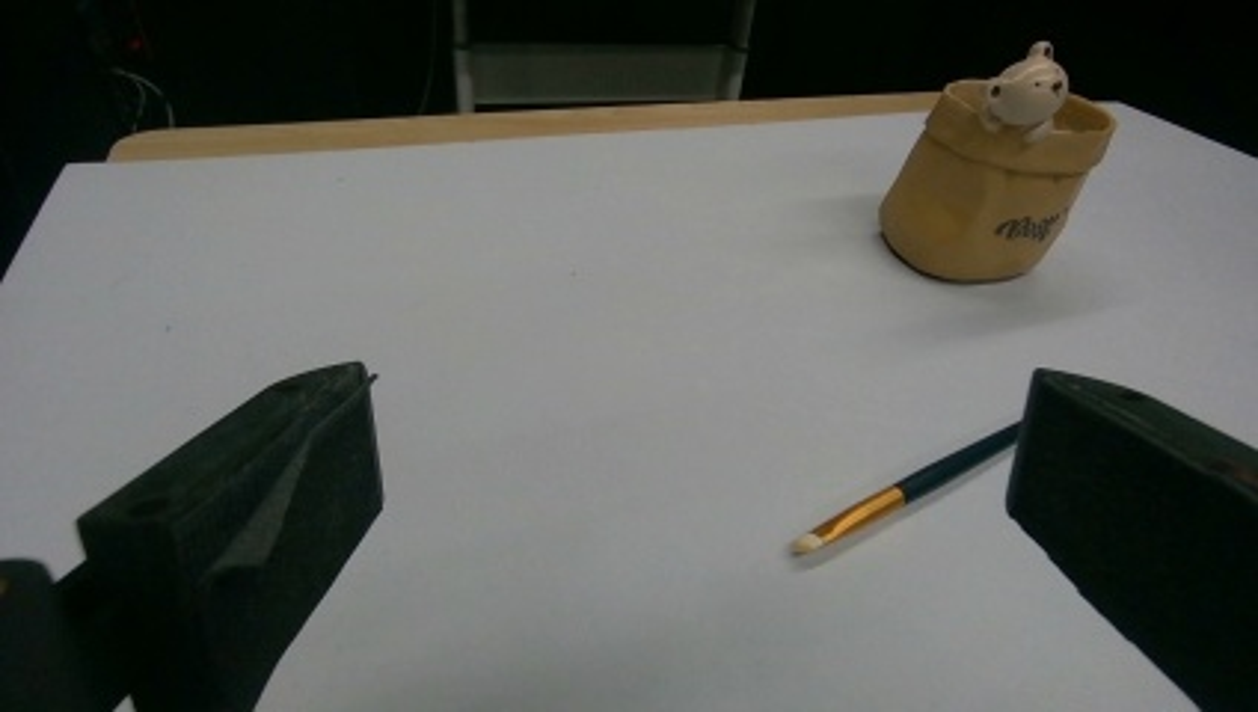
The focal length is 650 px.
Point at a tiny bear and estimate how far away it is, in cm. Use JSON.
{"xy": [1022, 90], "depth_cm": 25.7}
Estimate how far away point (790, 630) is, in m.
0.174
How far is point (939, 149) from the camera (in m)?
0.299
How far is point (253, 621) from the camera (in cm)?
6.2
